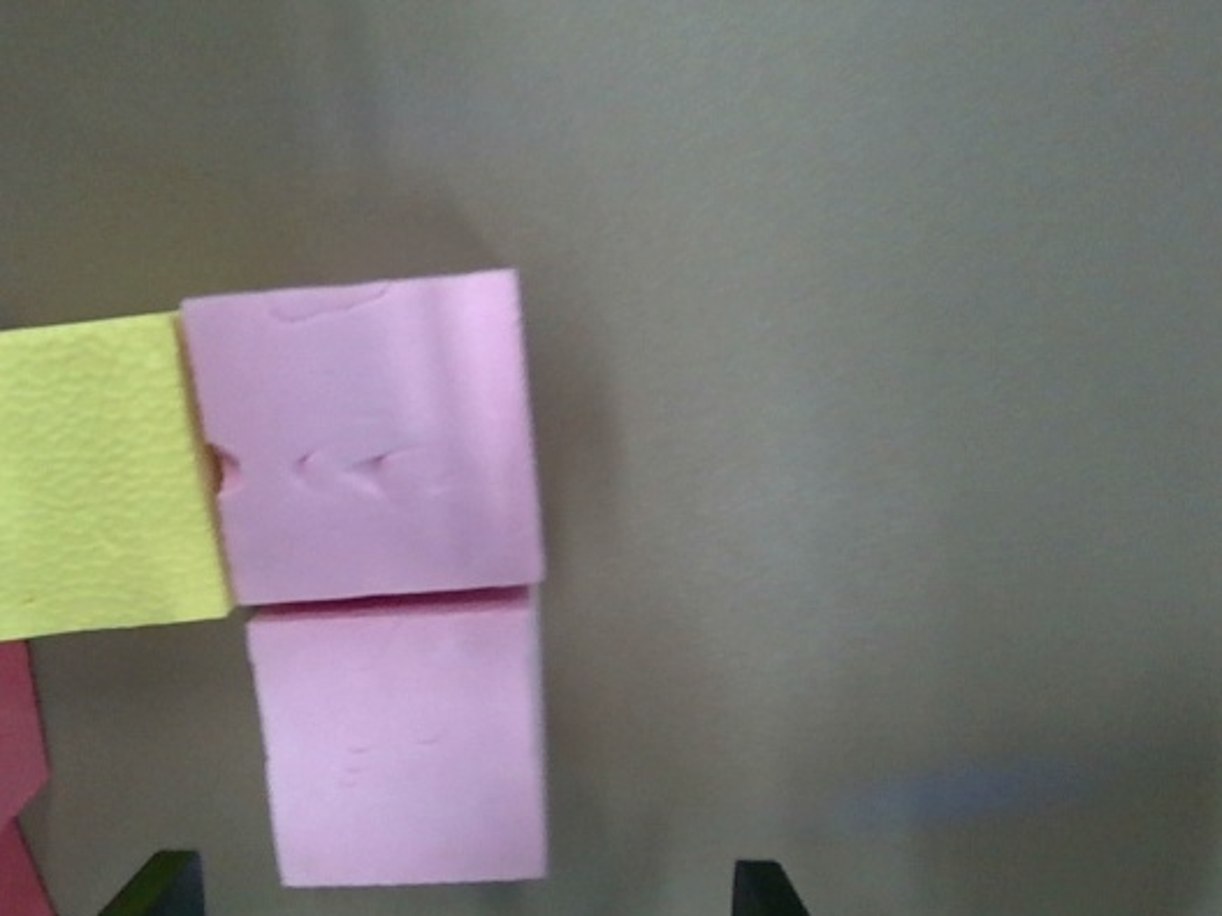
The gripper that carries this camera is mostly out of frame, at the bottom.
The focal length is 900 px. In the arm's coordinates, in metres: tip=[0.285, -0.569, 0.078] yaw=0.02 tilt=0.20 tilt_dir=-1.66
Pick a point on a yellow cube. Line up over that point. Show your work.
Yellow cube: at (47, 476)
Spot straight below the gripper: (480, 824)
Gap right in the image ≈ -0.079 m
Gap up in the image ≈ 0.077 m
Image right, in the arm's axes = (cos(yaw), sin(yaw)) = (cos(0.02), sin(0.02)) = (1.000, 0.020)
Image up, in the arm's axes = (-sin(yaw), cos(yaw)) = (-0.020, 1.000)
Move = gap right × image right + gap up × image up = -0.079 × (1.000, 0.020) + 0.077 × (-0.020, 1.000) = (-0.081, 0.075) m
Target = tip + move = (0.285, -0.569) + (-0.081, 0.075) = (0.204, -0.494) m
Distance to move = √((-0.081)² + 0.075²) = 0.110 m
Lined up already (within 0.02 m)? 0.110 ≥ 0.02, so no
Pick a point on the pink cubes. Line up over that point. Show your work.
Pink cubes: at (404, 740)
Spot straight below the gripper: (480, 824)
Gap right in the image ≈ -0.016 m
Gap up in the image ≈ 0.019 m
Image right, in the arm's axes = (cos(yaw), sin(yaw)) = (cos(0.02), sin(0.02)) = (1.000, 0.020)
Image up, in the arm's axes = (-sin(yaw), cos(yaw)) = (-0.020, 1.000)
Move = gap right × image right + gap up × image up = -0.016 × (1.000, 0.020) + 0.019 × (-0.020, 1.000) = (-0.016, 0.019) m
Target = tip + move = (0.285, -0.569) + (-0.016, 0.019) = (0.269, -0.550) m
Distance to move = √((-0.016)² + 0.019²) = 0.025 m
Lined up already (within 0.02 m)? 0.025 ≥ 0.02, so no
